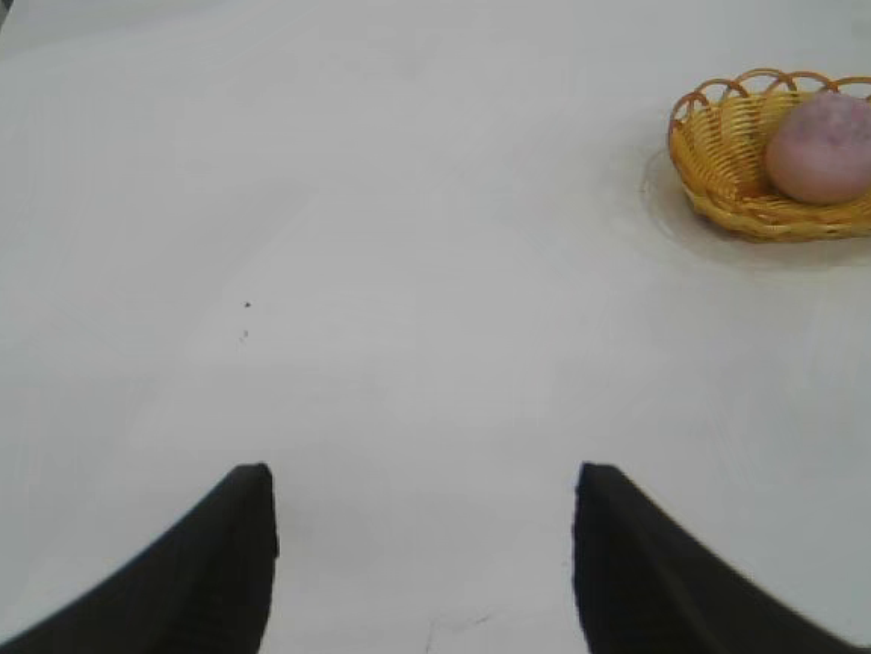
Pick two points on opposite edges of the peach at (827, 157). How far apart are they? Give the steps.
Actual size ≈ 5.8 cm
Edges: (827, 91), (827, 203)
Size in the image = 203 - 91 = 112 px
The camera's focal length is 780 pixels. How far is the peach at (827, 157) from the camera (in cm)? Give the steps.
Depth = focal length × actual size / size in the image = 780 × 5.8 / 112 = 40.4 cm
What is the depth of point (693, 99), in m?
0.453
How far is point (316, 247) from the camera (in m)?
0.425
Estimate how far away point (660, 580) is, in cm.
8.7
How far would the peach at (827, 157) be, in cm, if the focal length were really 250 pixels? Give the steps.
Depth = focal length × actual size / size in the image = 250 × 5.8 / 112 = 12.9 cm
